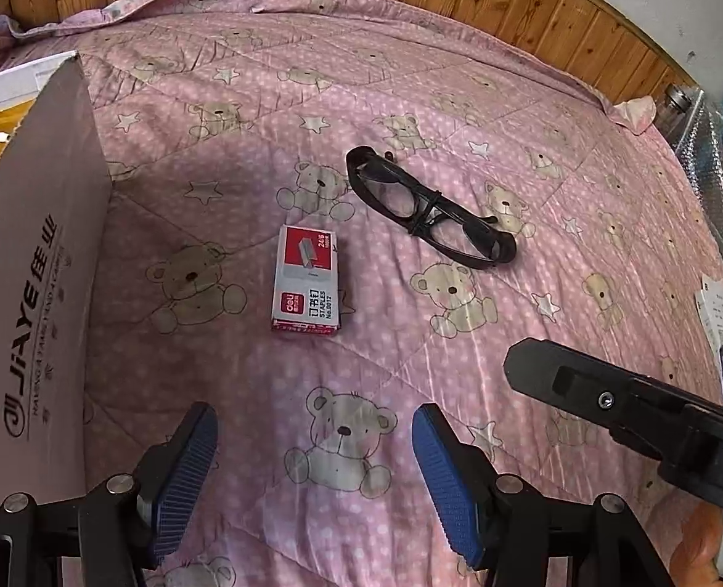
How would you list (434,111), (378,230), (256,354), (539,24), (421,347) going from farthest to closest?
(539,24), (434,111), (378,230), (421,347), (256,354)

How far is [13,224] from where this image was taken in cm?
10.1

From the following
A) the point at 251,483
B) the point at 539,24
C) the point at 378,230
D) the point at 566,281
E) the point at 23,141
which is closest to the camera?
the point at 23,141

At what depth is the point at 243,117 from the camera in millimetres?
310

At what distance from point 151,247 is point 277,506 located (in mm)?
180

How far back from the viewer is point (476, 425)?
219 millimetres

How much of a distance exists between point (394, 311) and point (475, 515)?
7.06 inches

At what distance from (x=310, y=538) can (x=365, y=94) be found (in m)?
0.393

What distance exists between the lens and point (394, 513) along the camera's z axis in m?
0.181

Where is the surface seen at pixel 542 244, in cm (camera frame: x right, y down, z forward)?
(17.1, -4.6, 32.4)

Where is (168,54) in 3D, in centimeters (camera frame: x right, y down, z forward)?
(-21.3, -28.5, 33.4)

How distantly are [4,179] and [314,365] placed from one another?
0.603 ft

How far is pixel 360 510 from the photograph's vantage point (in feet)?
0.583

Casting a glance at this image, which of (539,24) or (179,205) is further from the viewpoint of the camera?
(539,24)

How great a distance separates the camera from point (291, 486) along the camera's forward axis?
0.175 metres

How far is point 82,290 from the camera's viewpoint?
175mm

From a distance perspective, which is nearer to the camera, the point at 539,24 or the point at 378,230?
the point at 378,230

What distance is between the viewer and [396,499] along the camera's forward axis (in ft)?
0.606

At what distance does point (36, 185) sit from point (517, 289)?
12.68 inches

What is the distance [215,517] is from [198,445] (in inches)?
3.90

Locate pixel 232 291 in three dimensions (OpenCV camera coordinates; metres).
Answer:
(-0.078, -0.001, 0.222)

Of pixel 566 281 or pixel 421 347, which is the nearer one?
pixel 421 347

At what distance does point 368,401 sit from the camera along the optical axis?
210 mm
